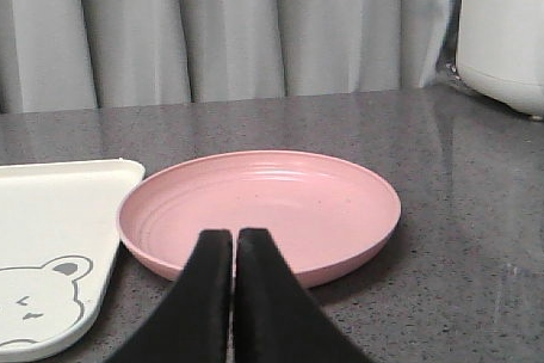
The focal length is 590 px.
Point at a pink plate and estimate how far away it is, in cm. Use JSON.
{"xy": [329, 211], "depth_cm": 44.3}
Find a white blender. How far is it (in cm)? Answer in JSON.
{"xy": [537, 48], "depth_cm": 58.9}
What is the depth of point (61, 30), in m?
0.762
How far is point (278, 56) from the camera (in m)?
0.786
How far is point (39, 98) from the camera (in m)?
0.796
